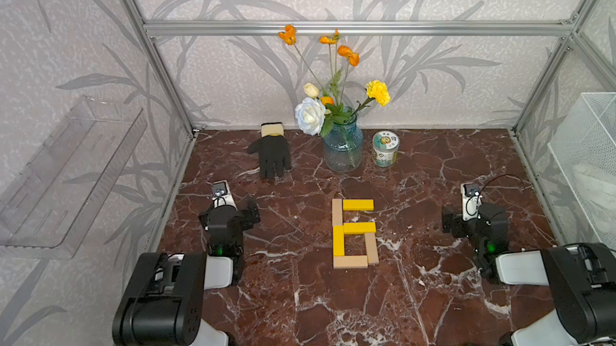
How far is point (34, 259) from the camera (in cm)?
65.0
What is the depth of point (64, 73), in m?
0.718
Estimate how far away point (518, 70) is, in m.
1.098
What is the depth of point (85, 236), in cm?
61.5
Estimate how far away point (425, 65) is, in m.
1.089
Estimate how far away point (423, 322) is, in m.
0.825
